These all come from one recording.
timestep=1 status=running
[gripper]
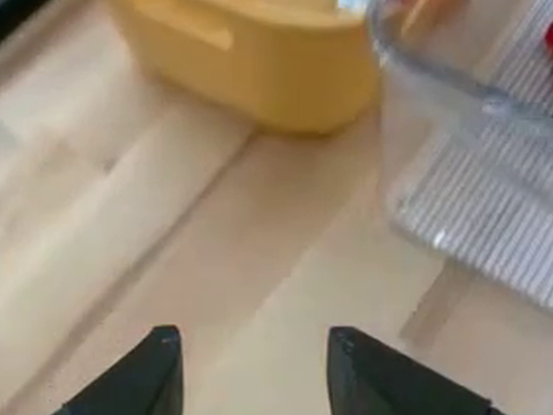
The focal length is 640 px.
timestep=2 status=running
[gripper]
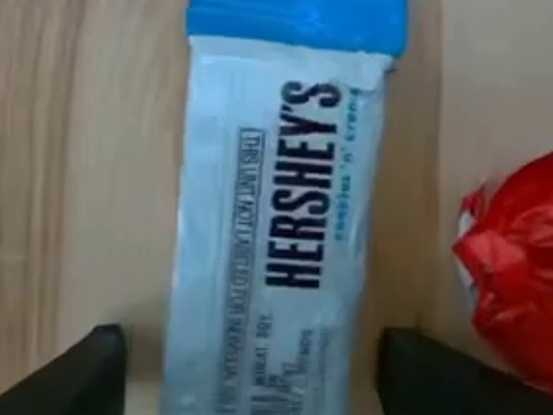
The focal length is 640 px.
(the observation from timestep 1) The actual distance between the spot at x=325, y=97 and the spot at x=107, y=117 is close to 10 centimetres.
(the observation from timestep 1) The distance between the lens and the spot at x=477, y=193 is 26 centimetres.
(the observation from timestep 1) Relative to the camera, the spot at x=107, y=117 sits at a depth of 28 centimetres.
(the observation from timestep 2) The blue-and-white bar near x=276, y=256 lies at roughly 9 centimetres from the camera.
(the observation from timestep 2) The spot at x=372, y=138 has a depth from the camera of 9 centimetres.
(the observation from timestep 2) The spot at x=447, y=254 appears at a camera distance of 10 centimetres.
